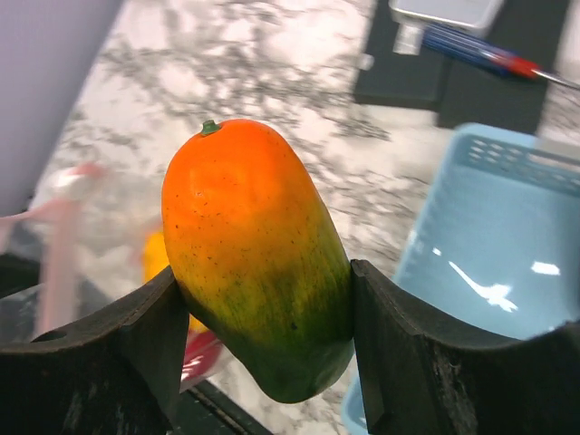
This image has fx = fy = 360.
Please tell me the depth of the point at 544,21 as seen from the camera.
I'd estimate 35.7 cm.

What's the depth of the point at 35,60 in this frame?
It's about 60.9 cm away.

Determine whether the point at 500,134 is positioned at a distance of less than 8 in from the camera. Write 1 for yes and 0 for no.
0

